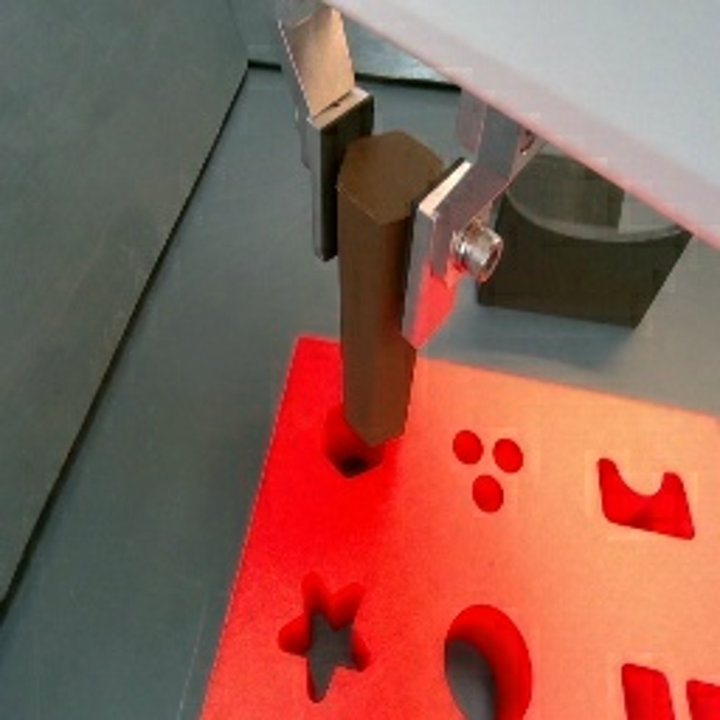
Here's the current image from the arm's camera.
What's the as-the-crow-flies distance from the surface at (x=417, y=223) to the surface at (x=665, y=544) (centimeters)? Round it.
roughly 18 centimeters
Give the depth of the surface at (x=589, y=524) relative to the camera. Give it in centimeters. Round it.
Estimated at 20 centimeters.
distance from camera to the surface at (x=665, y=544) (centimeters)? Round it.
The surface at (x=665, y=544) sits about 20 centimeters away.
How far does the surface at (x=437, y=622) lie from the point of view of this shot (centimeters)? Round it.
The depth is 18 centimeters.
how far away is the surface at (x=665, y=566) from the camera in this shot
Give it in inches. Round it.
8 inches from the camera.
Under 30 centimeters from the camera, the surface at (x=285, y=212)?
No.
